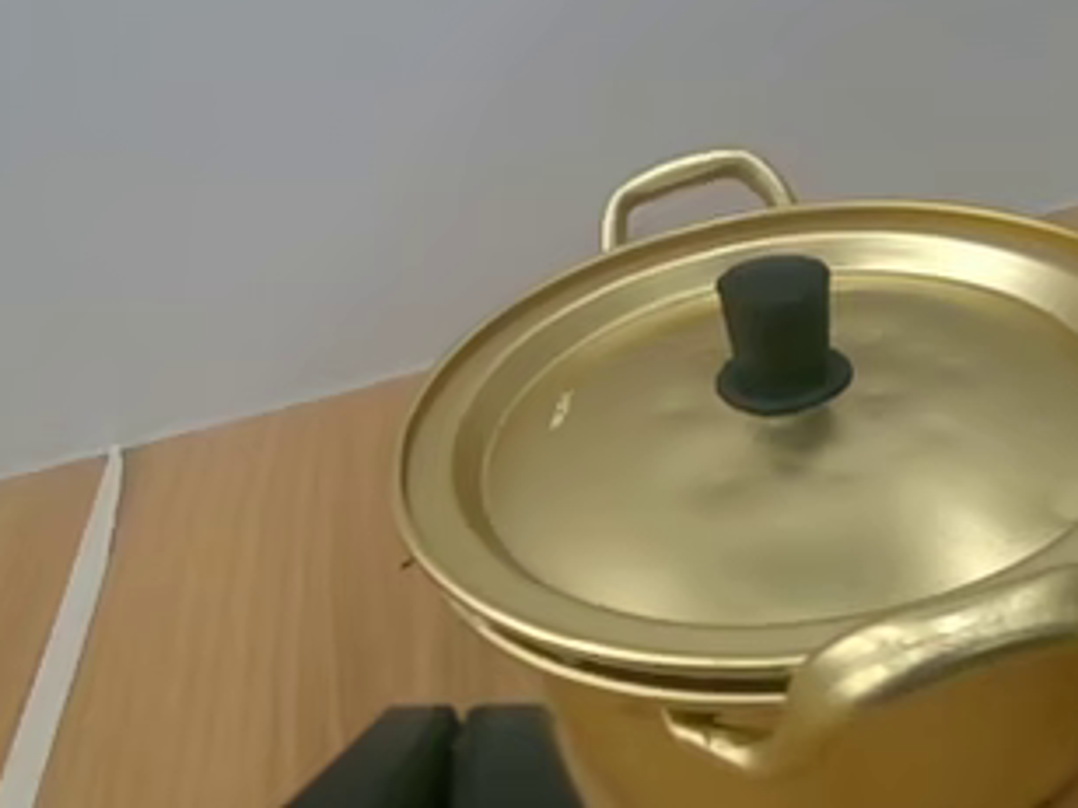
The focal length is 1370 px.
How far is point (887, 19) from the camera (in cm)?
45.6
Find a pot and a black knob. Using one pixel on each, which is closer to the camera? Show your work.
Pot: at (880, 767), depth ~ 24.4 cm
Black knob: at (782, 334), depth ~ 27.0 cm
Comparison: 24.4 < 27.0
Answer: pot
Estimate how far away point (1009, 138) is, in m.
0.486
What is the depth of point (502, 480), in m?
0.295
